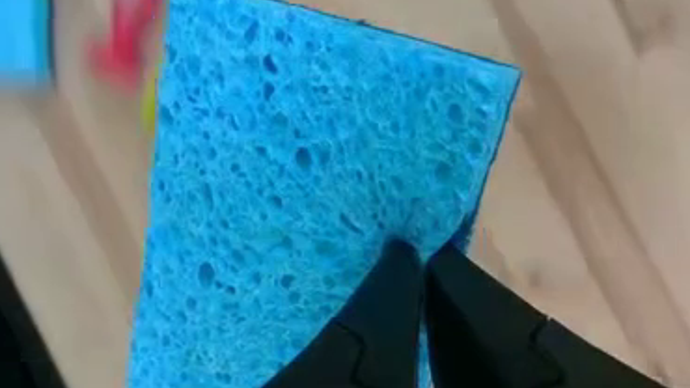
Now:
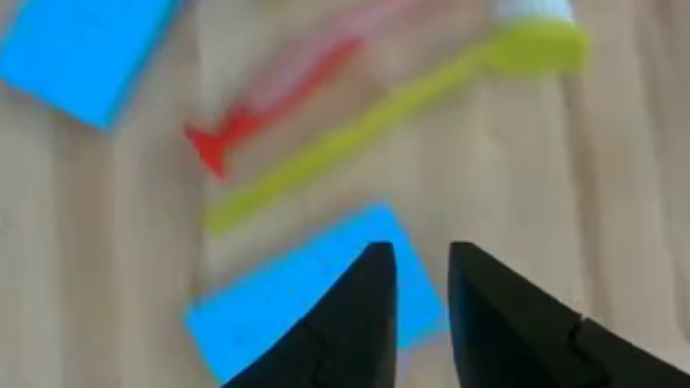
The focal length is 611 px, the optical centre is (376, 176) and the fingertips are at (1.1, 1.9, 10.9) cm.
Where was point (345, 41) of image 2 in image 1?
out of view
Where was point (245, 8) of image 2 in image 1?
out of view
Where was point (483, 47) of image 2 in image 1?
out of view
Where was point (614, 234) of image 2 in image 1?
out of view
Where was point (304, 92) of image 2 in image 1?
out of view
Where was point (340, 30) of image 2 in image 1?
out of view
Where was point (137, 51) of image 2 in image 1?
[30, 0]
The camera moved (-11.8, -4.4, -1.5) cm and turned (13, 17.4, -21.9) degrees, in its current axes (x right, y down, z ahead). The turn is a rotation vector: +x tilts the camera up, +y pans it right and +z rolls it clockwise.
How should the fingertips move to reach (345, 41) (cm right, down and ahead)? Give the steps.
In image 1: out of view, so can't triangulate
Depth ≈ 28.5 cm
Right of the camera = (x − centre x) × depth / focal length = (345 − 376) × 28.5 / 611 = -1.4 cm
Down from the camera = (y − centre y) × depth / focal length = (41 − 176) × 28.5 / 611 = -6.3 cm
Offset = (right, down, depth) − fingertips = (-1.4, -6.3, 28.5) − (1.1, 1.9, 10.9) = (-2.5, -8.2, 17.6) cm
Would the fingertips close on that exact spot? no
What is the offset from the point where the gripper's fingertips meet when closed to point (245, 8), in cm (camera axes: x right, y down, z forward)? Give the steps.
In image 1: out of view, so can't triangulate
Depth ≈ 30.3 cm
Right of the camera = (x − centre x) × depth / focal length = (245 − 376) × 30.3 / 611 = -6.5 cm
Down from the camera = (y − centre y) × depth / focal length = (8 − 176) × 30.3 / 611 = -8.3 cm
Offset = (right, down, depth) − fingertips = (-6.5, -8.3, 30.3) − (1.1, 1.9, 10.9) = (-7.6, -10.2, 19.4) cm
Would the fingertips close on that exact spot? no
